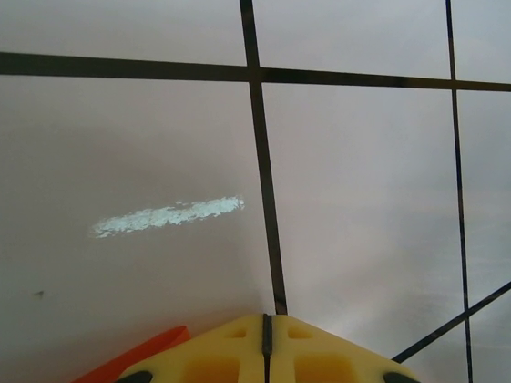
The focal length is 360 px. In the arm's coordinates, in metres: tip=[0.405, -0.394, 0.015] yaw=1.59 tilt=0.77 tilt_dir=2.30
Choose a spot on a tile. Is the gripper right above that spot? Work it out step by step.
Tile: pixel (364, 171)
Going straight down, the gripper lands at: (260, 328)
Offset right in the picture ≈ 0.040 m
Offset up in the picture ≈ 0.044 m
Picture right, in the arm's axes = (cos(yaw), sin(yaw)) = (cos(1.59), sin(1.59)) = (-0.019, 1.000)
Picture up, in the arm's axes = (-sin(yaw), cos(yaw)) = (-1.000, -0.019)
Move = offset right × picture right + offset up × picture up = 0.040 × (-0.019, 1.000) + 0.044 × (-1.000, -0.019) = (-0.045, 0.039) m
New position = tip + move = (0.405, -0.394) + (-0.045, 0.039) = (0.360, -0.355) m
Length of the move = √((-0.045)² + 0.039²) = 0.060 m
Lined up (within 0.02 m)? 0.060 ≥ 0.02, so no
